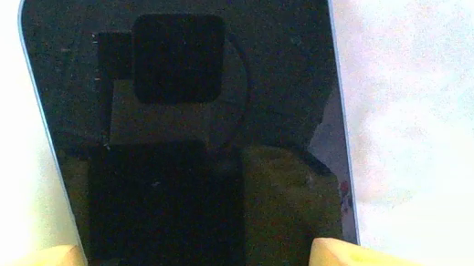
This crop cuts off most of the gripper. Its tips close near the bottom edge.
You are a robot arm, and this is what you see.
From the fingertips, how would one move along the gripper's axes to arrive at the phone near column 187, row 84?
0.1in left, then 1.7in up, then 0.5in forward.
